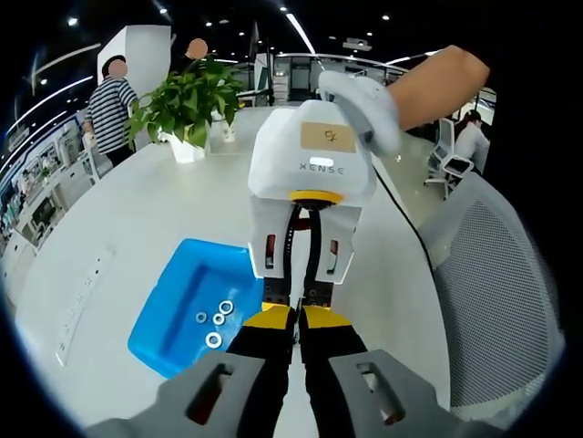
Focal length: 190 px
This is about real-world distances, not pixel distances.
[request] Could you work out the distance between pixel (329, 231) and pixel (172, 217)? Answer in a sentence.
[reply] That's roughly 33.8cm.
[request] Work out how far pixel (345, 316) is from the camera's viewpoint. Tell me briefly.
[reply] 20.6cm, roughly.
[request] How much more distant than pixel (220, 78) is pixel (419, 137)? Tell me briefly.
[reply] by 348.3cm
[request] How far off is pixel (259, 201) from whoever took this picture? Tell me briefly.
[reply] Approximately 14.2cm.
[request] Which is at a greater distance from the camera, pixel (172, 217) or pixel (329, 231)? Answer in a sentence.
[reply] Pixel (172, 217) is the farther one.
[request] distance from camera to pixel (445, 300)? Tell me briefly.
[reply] 22.1cm from the camera.
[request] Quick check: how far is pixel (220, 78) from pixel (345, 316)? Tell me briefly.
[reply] About 61.6cm, straight-line.
